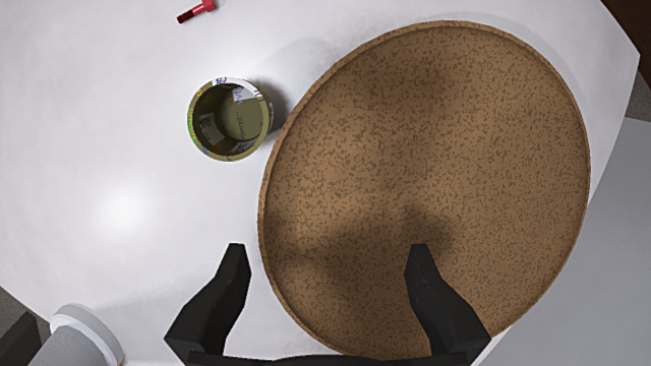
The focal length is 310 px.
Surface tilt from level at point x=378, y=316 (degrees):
0°
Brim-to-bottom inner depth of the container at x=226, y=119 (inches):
1.7 inches
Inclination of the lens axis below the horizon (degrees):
73°
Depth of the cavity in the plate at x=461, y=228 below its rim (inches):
0.8 inches
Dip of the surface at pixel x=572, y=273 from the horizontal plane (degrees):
90°
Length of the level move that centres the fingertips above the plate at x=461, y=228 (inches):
3.7 inches
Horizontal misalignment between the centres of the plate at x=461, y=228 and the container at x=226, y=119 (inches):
6.3 inches
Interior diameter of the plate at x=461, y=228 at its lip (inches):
10.3 inches
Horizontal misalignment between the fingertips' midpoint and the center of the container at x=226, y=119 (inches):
3.3 inches
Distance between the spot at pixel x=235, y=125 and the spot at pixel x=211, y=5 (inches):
3.1 inches
